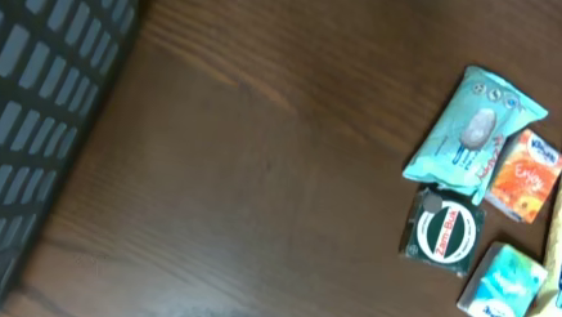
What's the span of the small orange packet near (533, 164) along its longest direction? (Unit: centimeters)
7.4 centimeters
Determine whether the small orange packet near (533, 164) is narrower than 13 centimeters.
yes
